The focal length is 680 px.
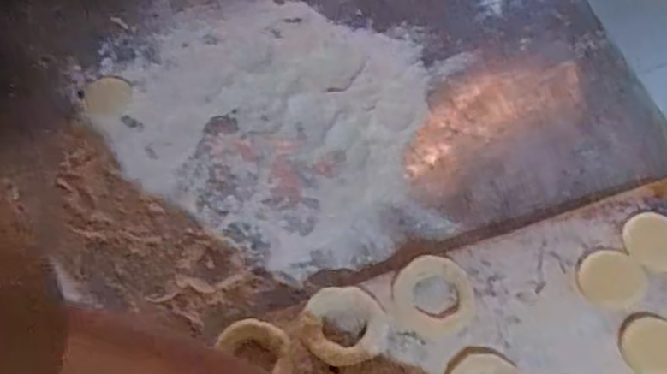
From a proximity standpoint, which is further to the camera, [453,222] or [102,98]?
[102,98]

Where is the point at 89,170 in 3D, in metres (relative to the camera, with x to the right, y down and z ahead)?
(-0.233, -0.016, 0.644)

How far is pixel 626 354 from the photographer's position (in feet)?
1.682

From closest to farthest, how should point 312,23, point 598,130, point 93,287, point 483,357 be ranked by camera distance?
point 483,357 < point 93,287 < point 598,130 < point 312,23

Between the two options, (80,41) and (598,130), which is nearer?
(598,130)

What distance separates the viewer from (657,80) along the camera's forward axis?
182.2 cm

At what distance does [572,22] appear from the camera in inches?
27.18

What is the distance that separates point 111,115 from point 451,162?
338 mm

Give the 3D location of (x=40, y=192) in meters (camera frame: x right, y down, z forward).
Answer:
(-0.274, 0.006, 0.629)

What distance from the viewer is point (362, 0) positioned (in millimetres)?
724

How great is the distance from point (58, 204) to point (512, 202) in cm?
41.4

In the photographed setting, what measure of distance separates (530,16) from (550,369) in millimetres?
367

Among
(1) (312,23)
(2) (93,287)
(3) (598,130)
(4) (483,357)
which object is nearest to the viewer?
(4) (483,357)

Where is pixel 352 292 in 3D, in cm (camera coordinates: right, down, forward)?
(1.5, 8.3, 53.6)

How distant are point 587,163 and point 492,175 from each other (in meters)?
0.086

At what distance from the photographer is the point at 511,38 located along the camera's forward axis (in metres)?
0.688

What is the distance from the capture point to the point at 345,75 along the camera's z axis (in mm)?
654

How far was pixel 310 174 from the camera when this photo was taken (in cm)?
61.9

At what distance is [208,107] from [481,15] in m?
0.297

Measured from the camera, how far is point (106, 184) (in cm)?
63.4

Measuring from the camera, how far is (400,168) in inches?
24.22

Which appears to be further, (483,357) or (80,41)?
(80,41)

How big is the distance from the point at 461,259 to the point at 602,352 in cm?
12.4
